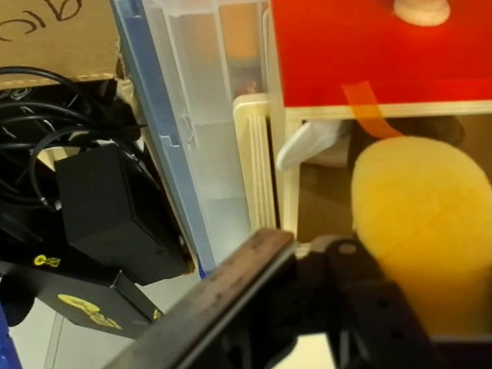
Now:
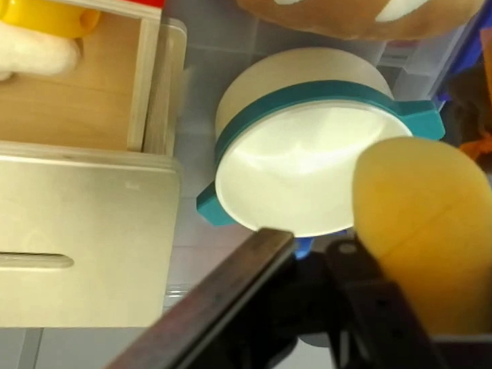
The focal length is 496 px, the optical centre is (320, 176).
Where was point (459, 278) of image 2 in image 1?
moved
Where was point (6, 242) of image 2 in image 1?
hidden
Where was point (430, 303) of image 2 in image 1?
moved
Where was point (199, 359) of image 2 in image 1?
on the gripper
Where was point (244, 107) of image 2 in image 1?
out of view
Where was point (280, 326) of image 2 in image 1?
on the gripper
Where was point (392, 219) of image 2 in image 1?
moved
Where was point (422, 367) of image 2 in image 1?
on the gripper
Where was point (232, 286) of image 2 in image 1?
on the gripper
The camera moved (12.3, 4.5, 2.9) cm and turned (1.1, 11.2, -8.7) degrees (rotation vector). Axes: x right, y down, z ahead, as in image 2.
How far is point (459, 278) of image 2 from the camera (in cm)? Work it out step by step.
Match in image 1: it moved, so can't triangulate
Depth by eye ≈ 12.1 cm
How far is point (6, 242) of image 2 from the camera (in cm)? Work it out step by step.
Match in image 1: hidden, so can't triangulate
Depth by eye ≈ 22.4 cm
